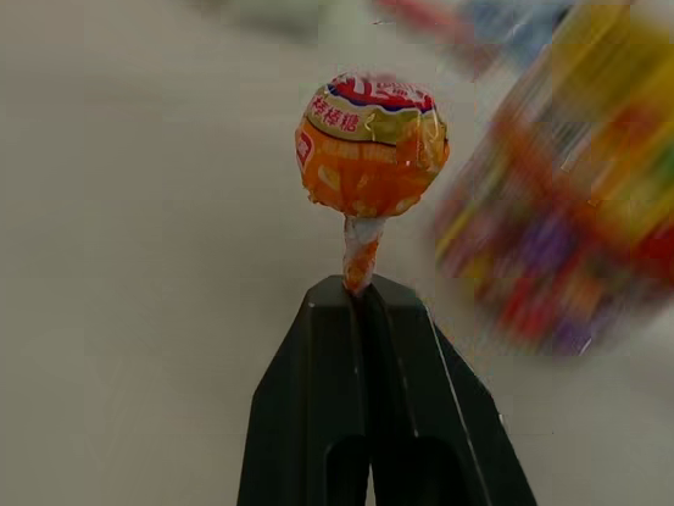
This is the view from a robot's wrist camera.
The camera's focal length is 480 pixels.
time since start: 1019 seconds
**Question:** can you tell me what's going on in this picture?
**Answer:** a black gripper is holding a wrapped lollipop by its stick above a pale surface, with a blurry colourful container off to the right.

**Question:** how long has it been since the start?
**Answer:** it's been 1019 seconds since the start.

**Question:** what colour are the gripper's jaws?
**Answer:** the jaws are black.

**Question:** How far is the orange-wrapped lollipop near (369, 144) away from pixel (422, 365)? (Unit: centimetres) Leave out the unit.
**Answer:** 3.8

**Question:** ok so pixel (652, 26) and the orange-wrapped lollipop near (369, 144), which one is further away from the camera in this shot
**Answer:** pixel (652, 26)

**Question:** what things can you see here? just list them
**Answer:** wrapped lollipop, black gripper, blurry colourful container, pale surface

